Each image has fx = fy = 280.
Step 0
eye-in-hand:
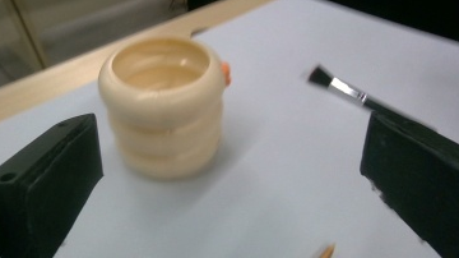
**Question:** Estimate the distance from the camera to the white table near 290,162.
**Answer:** Approximately 10.6 inches

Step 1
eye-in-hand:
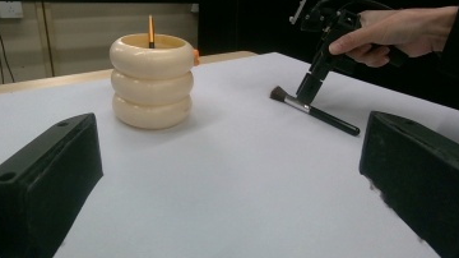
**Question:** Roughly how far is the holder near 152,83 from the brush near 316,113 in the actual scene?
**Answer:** Approximately 9.8 inches

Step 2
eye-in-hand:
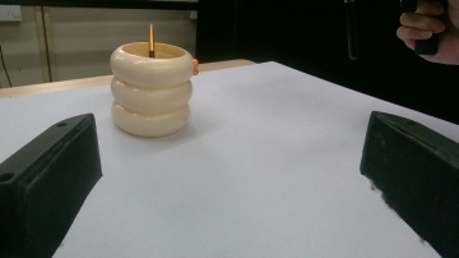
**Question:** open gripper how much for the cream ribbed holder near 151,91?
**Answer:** Approximately 3.8 inches

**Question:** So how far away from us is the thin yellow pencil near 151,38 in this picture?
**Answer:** Approximately 14.4 inches

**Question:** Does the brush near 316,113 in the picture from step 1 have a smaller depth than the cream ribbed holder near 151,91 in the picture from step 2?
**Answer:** Nope

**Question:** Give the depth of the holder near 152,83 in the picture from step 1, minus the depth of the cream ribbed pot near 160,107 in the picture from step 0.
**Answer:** 4.7 inches

